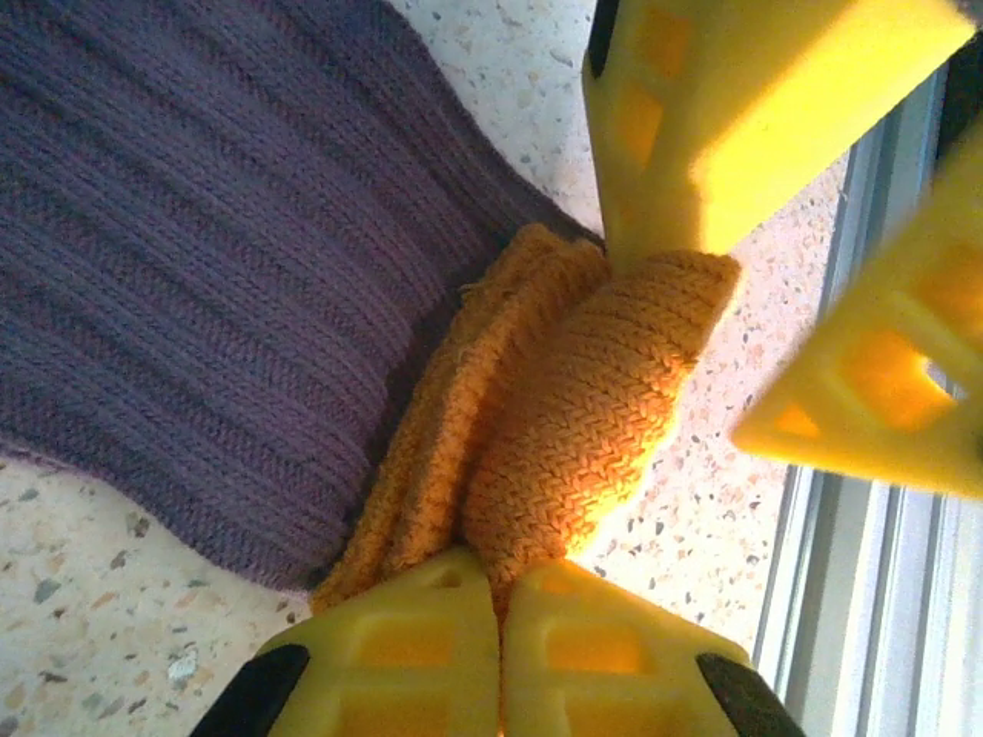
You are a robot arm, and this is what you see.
Suppose a caption reads 'the orange knit at column 538, row 418 appears on the right side of the purple knit at column 254, row 195'. Is the caption in error? No
If the orange knit at column 538, row 418 got shoved toward the purple knit at column 254, row 195, would it move to the right from the camera's view? No
